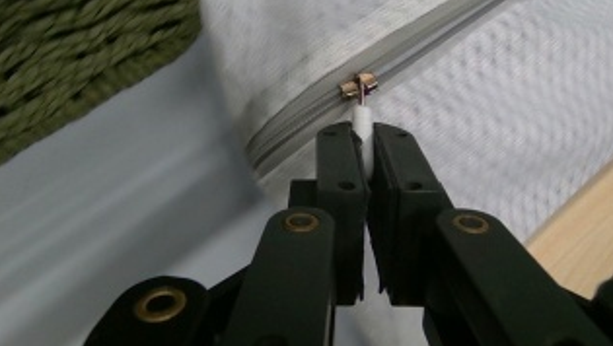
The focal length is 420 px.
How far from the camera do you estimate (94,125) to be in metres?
0.14

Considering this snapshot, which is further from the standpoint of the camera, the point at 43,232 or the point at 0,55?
the point at 43,232

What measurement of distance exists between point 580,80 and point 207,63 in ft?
0.49

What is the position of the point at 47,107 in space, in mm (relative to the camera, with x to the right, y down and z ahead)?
(-74, -19, 124)

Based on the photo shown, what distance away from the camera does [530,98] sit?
156 mm

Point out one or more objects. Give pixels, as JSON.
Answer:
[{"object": "brass slider", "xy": [359, 88]}]

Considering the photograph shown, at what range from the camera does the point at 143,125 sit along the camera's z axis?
140 millimetres

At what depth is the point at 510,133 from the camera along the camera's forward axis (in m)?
0.15

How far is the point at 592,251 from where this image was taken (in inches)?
6.93

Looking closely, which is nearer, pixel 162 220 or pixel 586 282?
pixel 162 220

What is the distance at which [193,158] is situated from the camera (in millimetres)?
140

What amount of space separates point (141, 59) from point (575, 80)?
16.6 centimetres

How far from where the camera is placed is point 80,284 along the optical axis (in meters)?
0.13

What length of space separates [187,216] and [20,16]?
6.9 centimetres

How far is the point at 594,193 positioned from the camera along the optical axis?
182 mm

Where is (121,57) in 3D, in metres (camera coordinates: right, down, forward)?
(-0.055, -0.034, 0.127)

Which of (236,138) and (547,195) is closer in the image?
(236,138)

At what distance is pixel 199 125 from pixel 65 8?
2.07 inches
